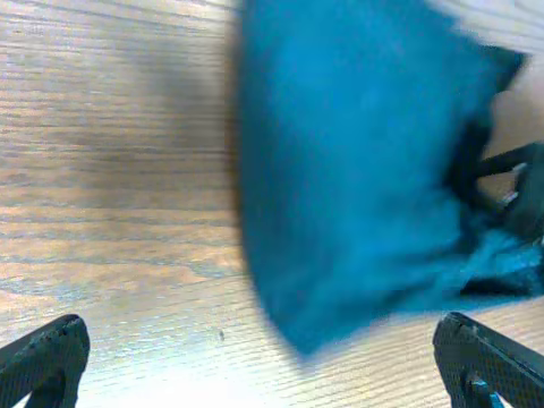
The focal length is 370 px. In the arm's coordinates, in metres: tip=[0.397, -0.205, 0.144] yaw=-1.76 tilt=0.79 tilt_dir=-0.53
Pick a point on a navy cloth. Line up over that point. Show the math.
Navy cloth: at (370, 86)
Going straight down, the gripper lands at: (184, 318)
Gap right in the image ~ 0.141 m
Gap up in the image ~ 0.188 m
Image right, in the arm's axes = (cos(yaw), sin(yaw)) = (cos(-1.76), sin(-1.76)) = (-0.188, -0.982)
Image up, in the arm's axes = (-sin(yaw), cos(yaw)) = (0.982, -0.188)
Move = gap right * image right + gap up * image up = 0.141 * (-0.188, -0.982) + 0.188 * (0.982, -0.188) = (0.158, -0.174) m
Goal = tip + move = (0.397, -0.205) + (0.158, -0.174) = (0.555, -0.379) m
Length of the move = sqrt(0.158**2 + (-0.174)**2) = 0.235 m
Lined up to begin with (within 0.02 m)? 0.235 >= 0.02, so no
